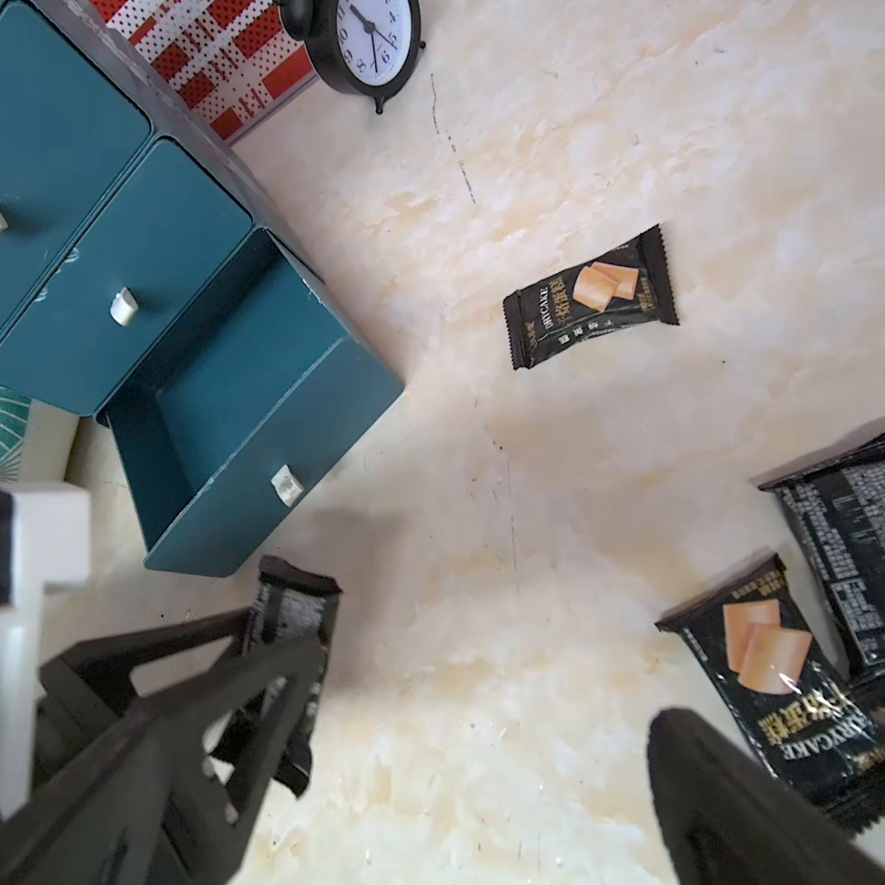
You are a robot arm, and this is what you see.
<question>To grab the bottom drawer at pixel (258, 390), do I steer left or right?</question>
<answer>Left.</answer>
<question>My hand camera: how far up or down to the black cookie packet at pixel (610, 293) from my aim in centimeters? Round it. Say it as you would aloud.</question>
<answer>Up by four centimetres.</answer>
<question>How far away from the viewer does the black cookie packet at pixel (610, 293) sit in centimeters? Round it. Say it as you would aloud.</question>
<answer>Twenty-seven centimetres.</answer>
<question>Ignoring left-right and up-down, how far ahead of the fingers along the approach axis is the bottom drawer at pixel (258, 390) in centimeters? Round it. Say it as you would aloud.</question>
<answer>Thirty-two centimetres.</answer>
<question>Compared with the jaws, is the black cookie packet at pixel (610, 293) on the left or the right?</question>
<answer>Right.</answer>
